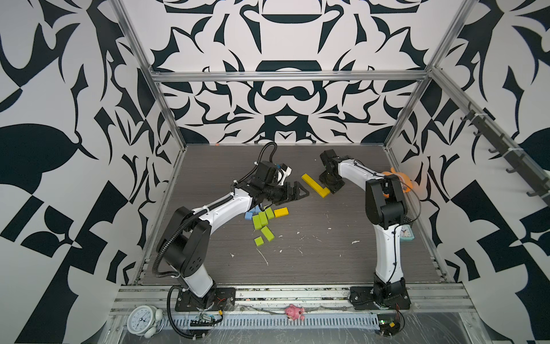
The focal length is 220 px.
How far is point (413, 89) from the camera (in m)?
1.00
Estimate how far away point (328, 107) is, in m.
1.09
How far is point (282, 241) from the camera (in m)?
0.89
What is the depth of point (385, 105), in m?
1.08
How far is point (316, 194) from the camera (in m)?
1.03
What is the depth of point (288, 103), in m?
1.08
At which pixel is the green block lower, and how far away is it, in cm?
(265, 231), 90.2 cm
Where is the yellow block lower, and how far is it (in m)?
(278, 213), 0.957 m
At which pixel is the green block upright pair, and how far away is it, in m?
(259, 220), 0.931 m
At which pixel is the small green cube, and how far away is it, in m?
(258, 240), 0.880 m
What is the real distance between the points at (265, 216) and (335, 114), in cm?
63.0
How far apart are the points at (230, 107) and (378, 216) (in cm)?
83.3
